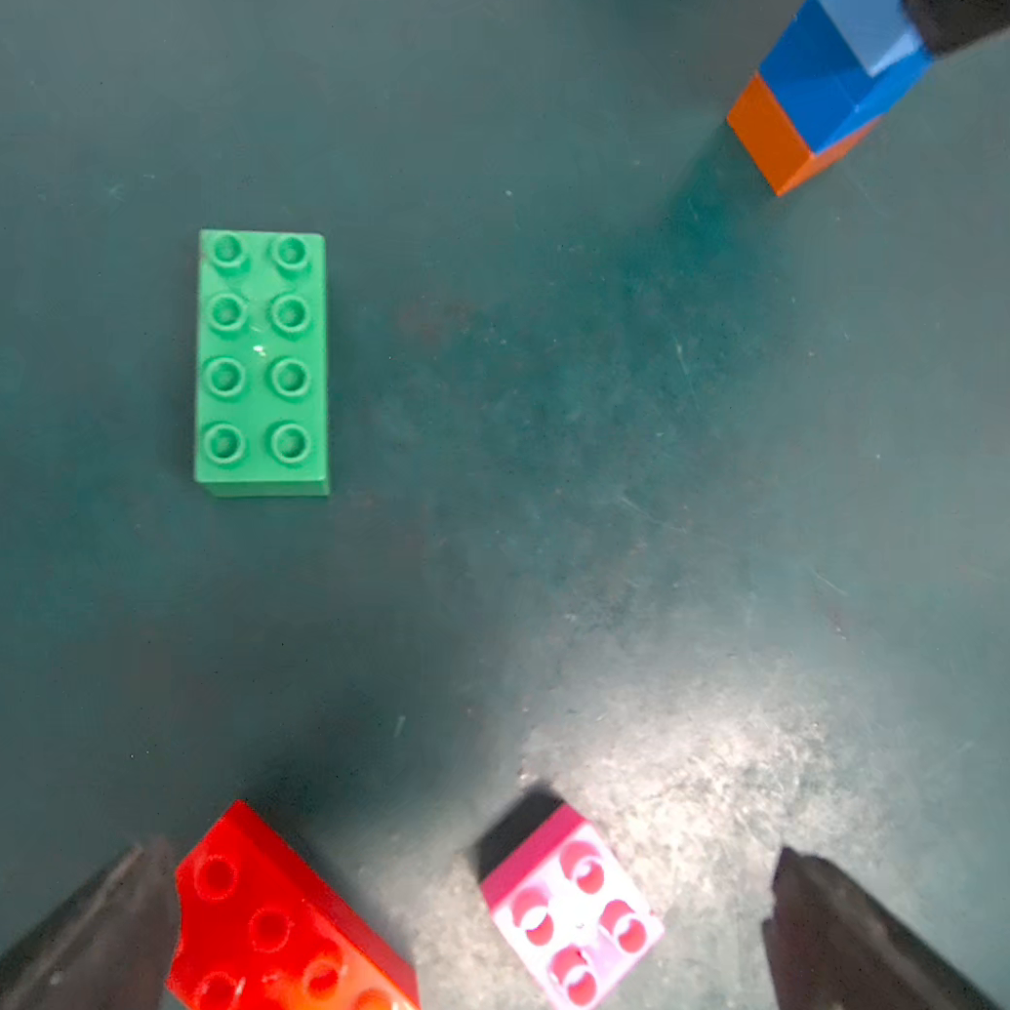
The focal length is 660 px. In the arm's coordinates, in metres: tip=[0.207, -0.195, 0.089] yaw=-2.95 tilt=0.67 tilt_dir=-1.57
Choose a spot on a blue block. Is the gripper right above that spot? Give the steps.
Blue block: pixel (830, 96)
Where the gripper would land: (429, 789)
Gap right in the image ≈ 0.109 m
Gap up in the image ≈ 0.178 m
Image right, in the arm's axes = (cos(yaw), sin(yaw)) = (cos(-2.95), sin(-2.95)) = (-0.982, -0.190)
Image up, in the arm's axes = (-sin(yaw), cos(yaw)) = (0.190, -0.982)
Move = gap right × image right + gap up × image up = 0.109 × (-0.982, -0.190) + 0.178 × (0.190, -0.982) = (-0.073, -0.196) m
Goal = tip + move = (0.207, -0.195) + (-0.073, -0.196) = (0.134, -0.391) m
Distance to move = √((-0.073)² + (-0.196)²) = 0.209 m
Lined up (within 0.02 m)? 0.209 ≥ 0.02, so no
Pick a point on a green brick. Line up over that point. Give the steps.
Green brick: pixel (259, 270)
Where the gripper would land: (429, 789)
Gap right in the image ≈ -0.047 m
Gap up in the image ≈ 0.124 m
Image right, in the arm's axes = (cos(yaw), sin(yaw)) = (cos(-2.95), sin(-2.95)) = (-0.982, -0.190)
Image up, in the arm's axes = (-sin(yaw), cos(yaw)) = (0.190, -0.982)
Move = gap right × image right + gap up × image up = -0.047 × (-0.982, -0.190) + 0.124 × (0.190, -0.982) = (0.070, -0.113) m
Goal = tip + move = (0.207, -0.195) + (0.070, -0.113) = (0.277, -0.308) m
Distance to move = √(0.070² + (-0.113)²) = 0.133 m
Lined up before moving (within 0.02 m)? 0.133 ≥ 0.02, so no
